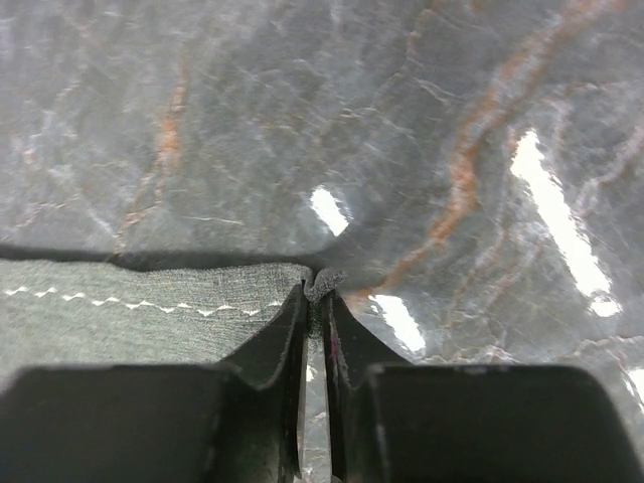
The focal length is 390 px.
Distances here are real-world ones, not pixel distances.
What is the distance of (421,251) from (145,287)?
13.4 centimetres

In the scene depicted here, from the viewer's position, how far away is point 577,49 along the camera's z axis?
103mm

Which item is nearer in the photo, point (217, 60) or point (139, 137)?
point (217, 60)

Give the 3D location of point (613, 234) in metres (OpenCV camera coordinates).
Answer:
(0.088, -0.002, 0.117)

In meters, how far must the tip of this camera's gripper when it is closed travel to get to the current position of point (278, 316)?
0.04

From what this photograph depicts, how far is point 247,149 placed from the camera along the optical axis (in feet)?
0.48

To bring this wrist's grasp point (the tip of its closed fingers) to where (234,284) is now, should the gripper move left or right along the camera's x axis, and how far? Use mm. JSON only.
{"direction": "left", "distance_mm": 35}

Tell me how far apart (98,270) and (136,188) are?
56mm

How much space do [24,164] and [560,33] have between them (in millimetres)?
227

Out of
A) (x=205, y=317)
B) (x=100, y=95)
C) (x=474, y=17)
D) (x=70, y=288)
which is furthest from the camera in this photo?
(x=70, y=288)

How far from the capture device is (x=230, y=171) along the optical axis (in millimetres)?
153

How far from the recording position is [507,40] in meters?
0.11

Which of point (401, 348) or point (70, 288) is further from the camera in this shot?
point (70, 288)

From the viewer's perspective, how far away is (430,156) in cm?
12.6

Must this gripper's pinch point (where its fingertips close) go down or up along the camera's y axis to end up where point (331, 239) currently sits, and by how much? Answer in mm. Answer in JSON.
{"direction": "up", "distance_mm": 22}

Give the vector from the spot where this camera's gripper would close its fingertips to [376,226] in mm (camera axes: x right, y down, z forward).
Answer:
(22, -26, -8)

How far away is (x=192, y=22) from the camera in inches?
5.33

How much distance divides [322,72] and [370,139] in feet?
0.09

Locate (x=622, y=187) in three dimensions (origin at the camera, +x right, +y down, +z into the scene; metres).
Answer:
(0.087, -0.016, 0.111)

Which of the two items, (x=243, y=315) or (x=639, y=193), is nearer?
(x=639, y=193)

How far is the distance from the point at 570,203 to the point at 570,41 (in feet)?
0.15

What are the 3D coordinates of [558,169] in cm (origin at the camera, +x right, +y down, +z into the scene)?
(7.1, -2.2, 11.5)

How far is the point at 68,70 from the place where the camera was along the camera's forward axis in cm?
16.1

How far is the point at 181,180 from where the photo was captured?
162 millimetres

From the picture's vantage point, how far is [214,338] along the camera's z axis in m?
0.19

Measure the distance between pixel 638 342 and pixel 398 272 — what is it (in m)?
0.08

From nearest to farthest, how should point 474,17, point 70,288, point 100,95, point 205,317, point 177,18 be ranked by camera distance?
point 474,17, point 177,18, point 100,95, point 205,317, point 70,288
